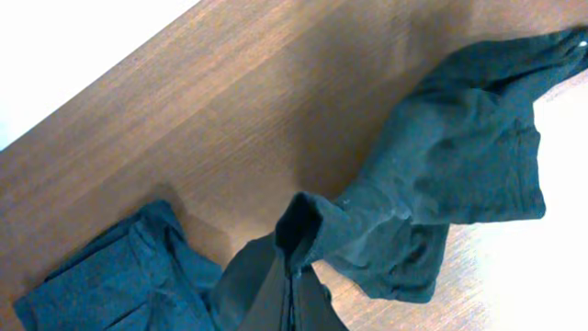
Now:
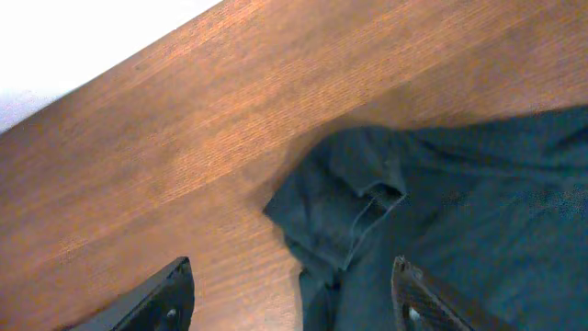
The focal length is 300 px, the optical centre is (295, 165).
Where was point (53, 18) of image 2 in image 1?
[92, 29]
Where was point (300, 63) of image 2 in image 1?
[234, 41]
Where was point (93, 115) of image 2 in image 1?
[110, 92]
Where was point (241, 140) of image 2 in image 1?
[206, 89]
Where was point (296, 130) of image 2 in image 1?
[237, 77]
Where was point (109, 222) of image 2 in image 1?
[129, 154]
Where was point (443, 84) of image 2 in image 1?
[311, 39]
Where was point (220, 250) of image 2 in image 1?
[202, 155]
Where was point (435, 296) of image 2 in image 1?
on the gripper
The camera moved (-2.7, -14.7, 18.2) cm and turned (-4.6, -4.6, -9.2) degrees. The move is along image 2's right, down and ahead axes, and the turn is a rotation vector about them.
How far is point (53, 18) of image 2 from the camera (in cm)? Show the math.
In image 1: (92, 29)
Lens distortion: small
With the camera's turn undone = (92, 29) rotated by (4.6, 4.6, 9.2) degrees = (143, -23)
Disparity in x = 143 − 53 = 90 px
Pixels from centre = 143 − 295 = -152 px
Depth = (focal length × move right − pixels from centre × move ahead) / disparity = (300 × (-2.7) − (-152) × 18.2) / 90 = (-810 − (-2766.4)) / 90 = 1956.4 / 90 = 21.7 cm
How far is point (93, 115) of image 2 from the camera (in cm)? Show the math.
In image 1: (110, 92)
Lens distortion: small
With the camera's turn undone = (110, 92) rotated by (4.6, 4.6, 9.2) degrees = (153, 43)
Disparity in y = 43 − 115 = -72 px
Pixels from centre = 43 − 165 = -122 px
Depth = (focal length × move down − pixels from centre × move ahead) / disparity = (300 × (-14.7) − (-122) × 18.2) / (-72) = (-4410 − (-2220.4)) / (-72) = -2189.6 / (-72) = 30.4 cm
